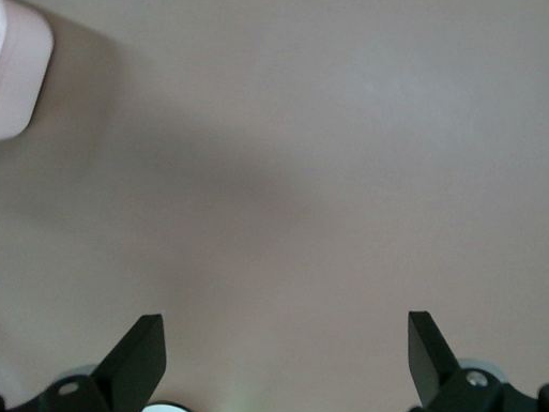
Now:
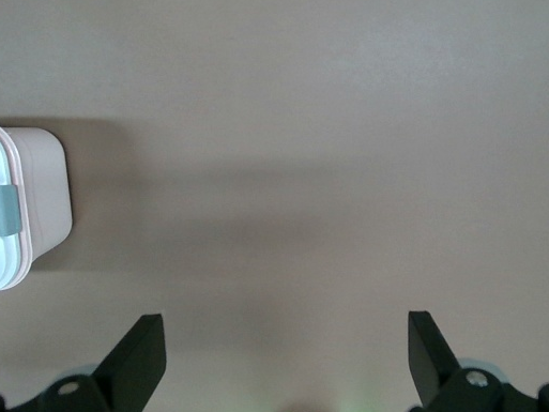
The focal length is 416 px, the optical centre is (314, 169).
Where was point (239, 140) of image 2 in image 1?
[237, 116]
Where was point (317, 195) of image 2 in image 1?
[289, 202]
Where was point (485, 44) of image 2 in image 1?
[506, 130]
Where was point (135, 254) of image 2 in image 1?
[81, 182]
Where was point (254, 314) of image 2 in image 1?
[176, 290]
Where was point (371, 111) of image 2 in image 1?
[376, 146]
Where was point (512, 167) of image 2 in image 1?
[480, 253]
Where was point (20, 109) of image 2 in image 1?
out of view
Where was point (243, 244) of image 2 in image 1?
[196, 218]
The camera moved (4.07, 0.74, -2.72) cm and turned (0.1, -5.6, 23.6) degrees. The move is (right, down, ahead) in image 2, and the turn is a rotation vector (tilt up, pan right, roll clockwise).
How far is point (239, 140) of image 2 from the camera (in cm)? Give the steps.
Same point in image 1: (237, 116)
Lens distortion: small
Without the rotation = (237, 116) rotated by (-0.1, 5.6, -23.6) degrees = (263, 144)
Parallax in x = 263 - 239 = 24 px
Pixels from centre = 263 - 314 = -51 px
Depth = (focal length * move right - pixels from centre * move ahead) / parallax = (416 * 4.07 - (-51) * (-2.72)) / 24 = (1693.12 - 138.72) / 24 = 1554.4 / 24 = 64.8 cm
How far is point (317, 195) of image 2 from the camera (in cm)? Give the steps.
Same point in image 1: (289, 202)
Lens distortion: small
Without the rotation = (289, 202) rotated by (-0.1, 5.6, -23.6) degrees = (344, 202)
Parallax in x = 344 - 317 = 27 px
Pixels from centre = 344 - 314 = 30 px
Depth = (focal length * move right - pixels from centre * move ahead) / parallax = (416 * 4.07 - 30 * (-2.72)) / 27 = (1693.12 - (-81.6)) / 27 = 1774.72 / 27 = 65.7 cm
